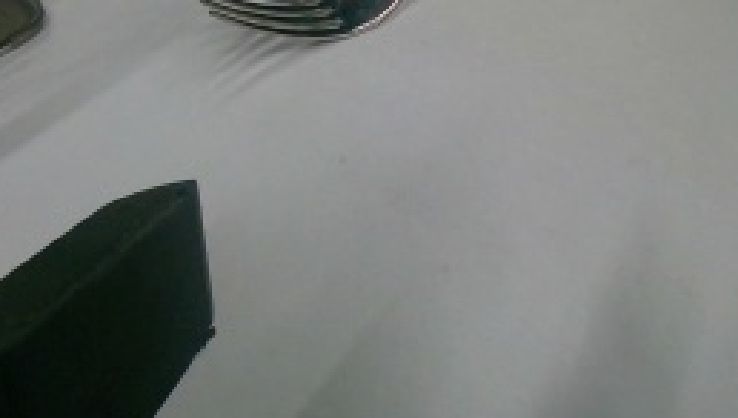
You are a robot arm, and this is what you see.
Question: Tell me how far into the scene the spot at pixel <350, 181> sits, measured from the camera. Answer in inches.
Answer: 6.2 inches.

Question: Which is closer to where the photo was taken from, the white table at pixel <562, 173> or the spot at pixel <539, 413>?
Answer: The spot at pixel <539, 413> is the nearer one.

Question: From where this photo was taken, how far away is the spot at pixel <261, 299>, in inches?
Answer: Looks like 5.5 inches.

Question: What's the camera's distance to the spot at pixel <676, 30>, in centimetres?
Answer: Approximately 19.3 centimetres.

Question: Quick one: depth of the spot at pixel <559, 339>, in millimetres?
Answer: About 132 millimetres from the camera.

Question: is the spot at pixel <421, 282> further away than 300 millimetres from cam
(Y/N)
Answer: N

